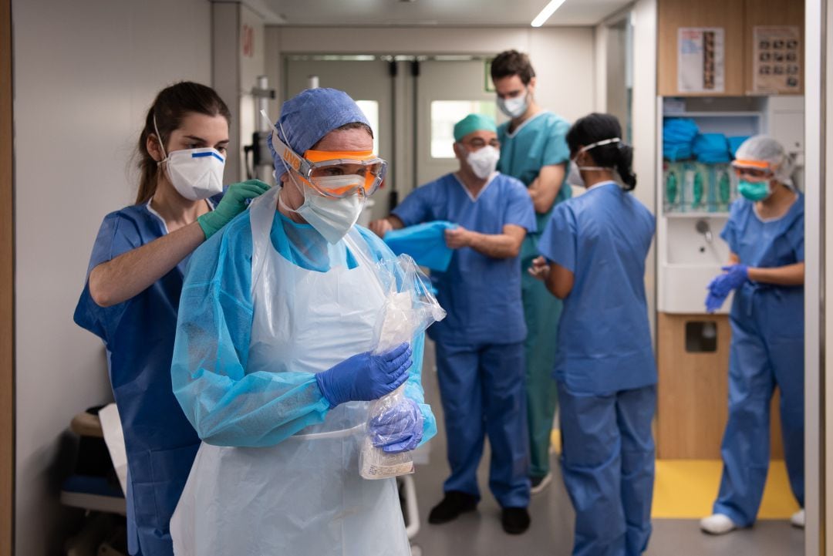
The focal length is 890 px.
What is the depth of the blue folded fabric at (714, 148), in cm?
418.8
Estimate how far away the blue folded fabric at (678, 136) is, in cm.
415.2
